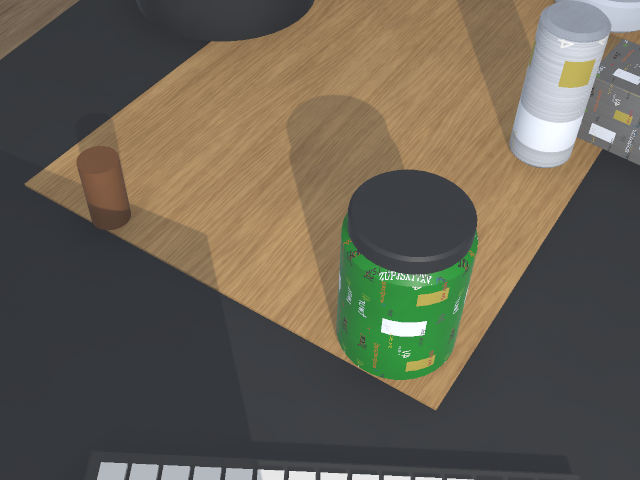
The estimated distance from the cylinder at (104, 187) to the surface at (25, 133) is 0.16 meters.
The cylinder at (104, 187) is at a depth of 0.61 meters.
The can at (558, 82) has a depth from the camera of 0.64 meters.
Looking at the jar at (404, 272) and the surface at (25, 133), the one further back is the surface at (25, 133).
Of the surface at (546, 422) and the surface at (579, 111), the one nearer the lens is the surface at (546, 422).
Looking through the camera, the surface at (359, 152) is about 0.71 meters away.
